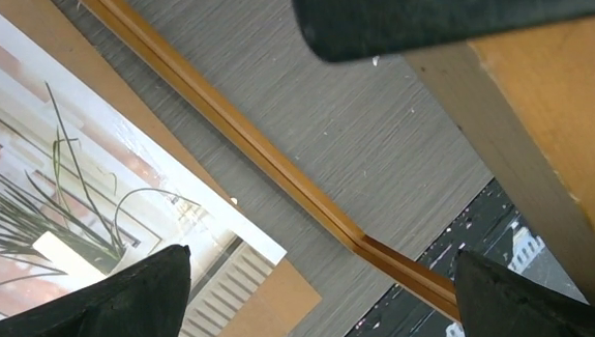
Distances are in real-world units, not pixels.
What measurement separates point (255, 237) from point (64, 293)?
0.500ft

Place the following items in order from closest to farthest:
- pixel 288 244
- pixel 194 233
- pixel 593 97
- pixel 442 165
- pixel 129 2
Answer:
pixel 593 97, pixel 129 2, pixel 194 233, pixel 288 244, pixel 442 165

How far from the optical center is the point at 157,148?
1.167 ft

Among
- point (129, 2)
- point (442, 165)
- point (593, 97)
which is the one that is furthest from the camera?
point (442, 165)

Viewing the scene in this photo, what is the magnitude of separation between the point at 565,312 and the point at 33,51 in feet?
1.144

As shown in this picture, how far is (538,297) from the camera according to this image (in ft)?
0.301

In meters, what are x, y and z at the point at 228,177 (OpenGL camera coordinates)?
(-0.058, -0.008, -0.384)

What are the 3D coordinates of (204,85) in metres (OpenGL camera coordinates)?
(-0.073, 0.065, -0.365)

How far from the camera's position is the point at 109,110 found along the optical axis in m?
0.341

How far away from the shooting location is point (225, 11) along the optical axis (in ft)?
1.195

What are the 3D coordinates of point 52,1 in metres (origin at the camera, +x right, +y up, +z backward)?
(-0.167, 0.114, -0.324)

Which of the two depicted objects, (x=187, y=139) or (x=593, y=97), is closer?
(x=593, y=97)

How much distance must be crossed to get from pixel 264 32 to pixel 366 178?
0.533 ft

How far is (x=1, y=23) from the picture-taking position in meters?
0.312

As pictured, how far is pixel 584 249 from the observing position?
7.9 centimetres

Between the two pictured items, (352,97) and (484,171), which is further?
(484,171)

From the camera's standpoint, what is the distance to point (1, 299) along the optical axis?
0.333 m

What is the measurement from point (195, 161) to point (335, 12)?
0.334 m

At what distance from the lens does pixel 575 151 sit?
68 millimetres

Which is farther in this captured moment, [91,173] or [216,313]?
[216,313]

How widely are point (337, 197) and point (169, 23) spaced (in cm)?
20.5

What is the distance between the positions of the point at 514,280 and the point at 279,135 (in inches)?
11.96

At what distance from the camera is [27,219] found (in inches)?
13.06
